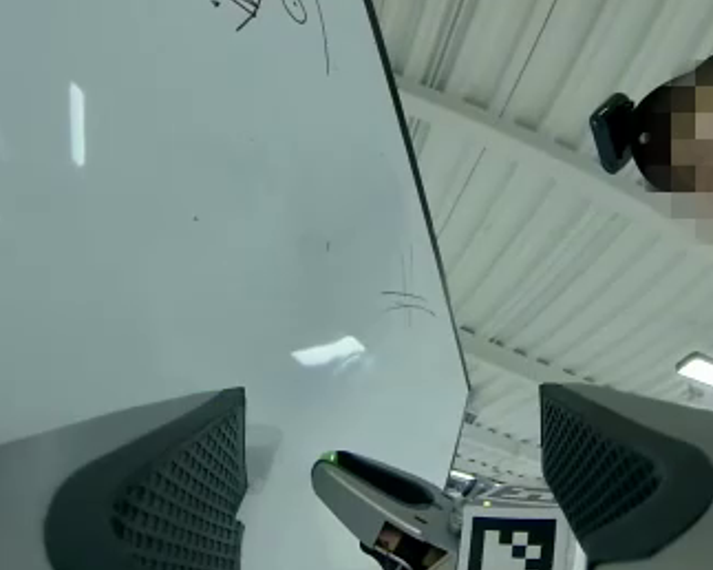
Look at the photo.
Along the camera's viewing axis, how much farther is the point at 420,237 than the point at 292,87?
0.274 m.
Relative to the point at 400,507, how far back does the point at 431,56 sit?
1.050 m.
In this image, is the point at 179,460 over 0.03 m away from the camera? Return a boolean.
True
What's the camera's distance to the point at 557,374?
2.551 m.
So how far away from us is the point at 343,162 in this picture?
0.335 m.
